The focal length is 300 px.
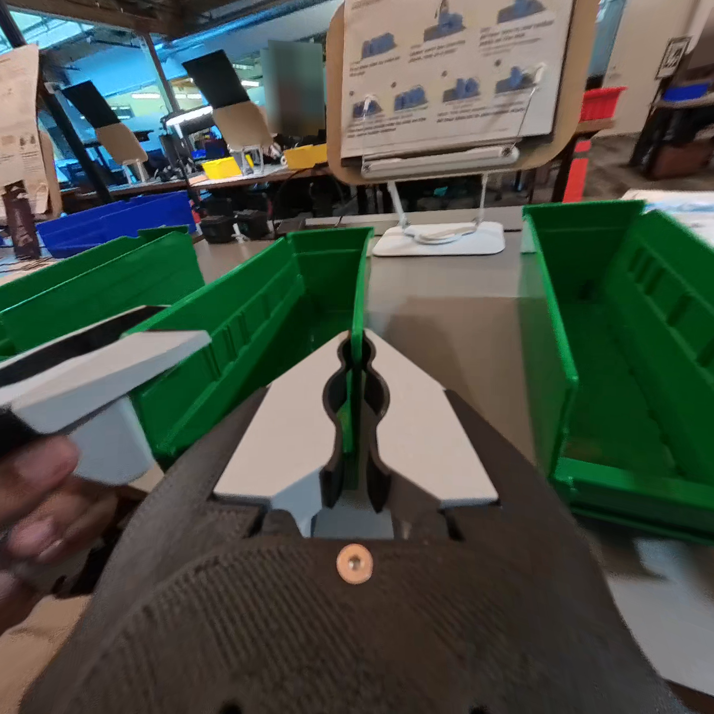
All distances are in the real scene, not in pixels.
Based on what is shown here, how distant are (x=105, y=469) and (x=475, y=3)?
0.598 metres

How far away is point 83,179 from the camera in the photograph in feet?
11.505

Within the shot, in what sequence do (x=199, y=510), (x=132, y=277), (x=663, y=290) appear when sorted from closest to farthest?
(x=199, y=510)
(x=663, y=290)
(x=132, y=277)

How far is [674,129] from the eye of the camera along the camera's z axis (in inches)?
121.32

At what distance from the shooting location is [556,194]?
5.763 ft

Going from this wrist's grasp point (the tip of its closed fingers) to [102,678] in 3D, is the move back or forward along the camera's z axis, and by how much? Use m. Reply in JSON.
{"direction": "back", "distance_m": 0.114}

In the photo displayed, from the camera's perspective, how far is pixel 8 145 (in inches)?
34.10

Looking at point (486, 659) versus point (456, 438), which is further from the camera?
point (456, 438)

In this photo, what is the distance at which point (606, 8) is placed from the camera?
15.631 feet

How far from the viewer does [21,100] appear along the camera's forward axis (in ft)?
2.724

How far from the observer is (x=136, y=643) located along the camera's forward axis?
4.1 cm

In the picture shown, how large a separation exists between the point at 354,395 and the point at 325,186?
2.039 m

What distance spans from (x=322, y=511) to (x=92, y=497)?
125mm

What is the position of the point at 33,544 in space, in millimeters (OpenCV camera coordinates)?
(-144, 84, 134)

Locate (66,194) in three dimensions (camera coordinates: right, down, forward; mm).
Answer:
(-3143, -1757, 3236)

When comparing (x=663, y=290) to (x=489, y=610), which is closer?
(x=489, y=610)

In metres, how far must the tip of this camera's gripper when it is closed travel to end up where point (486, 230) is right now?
0.525

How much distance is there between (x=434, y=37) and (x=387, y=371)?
520 mm

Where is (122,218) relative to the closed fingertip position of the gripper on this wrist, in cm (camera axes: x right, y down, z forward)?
(-53.2, -30.0, 52.7)

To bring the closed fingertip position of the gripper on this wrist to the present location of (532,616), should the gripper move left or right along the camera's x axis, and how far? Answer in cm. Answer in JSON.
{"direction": "right", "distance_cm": 2.6}

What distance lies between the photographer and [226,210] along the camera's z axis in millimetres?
759

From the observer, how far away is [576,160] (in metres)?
2.520

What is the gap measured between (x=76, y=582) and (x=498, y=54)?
0.628 metres

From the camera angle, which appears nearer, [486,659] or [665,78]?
[486,659]

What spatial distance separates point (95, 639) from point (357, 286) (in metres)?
0.153

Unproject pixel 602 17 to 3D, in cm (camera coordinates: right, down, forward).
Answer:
(396.7, -547.2, 483.1)

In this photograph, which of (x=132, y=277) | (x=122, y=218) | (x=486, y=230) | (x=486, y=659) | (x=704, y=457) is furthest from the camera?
(x=122, y=218)
